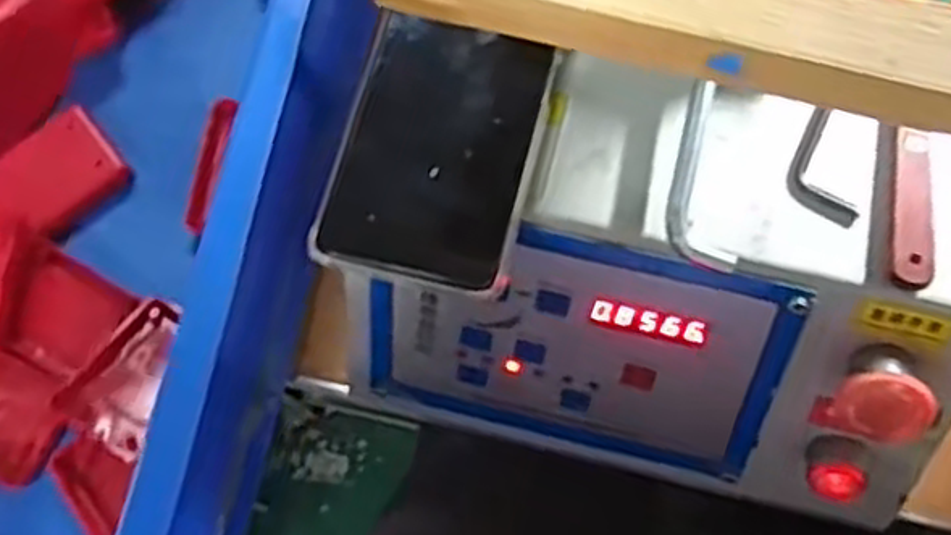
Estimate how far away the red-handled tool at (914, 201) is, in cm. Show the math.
Edge pixels: (912, 131), (912, 291)
Actual size across the line of sight ~ 6.3 cm
Size in the image = 291 - 131 = 160 px
Focal length ~ 1050 px
Distance from the camera = focal length * actual size / size in the image = 1050 * 6.3 / 160 = 41.3 cm
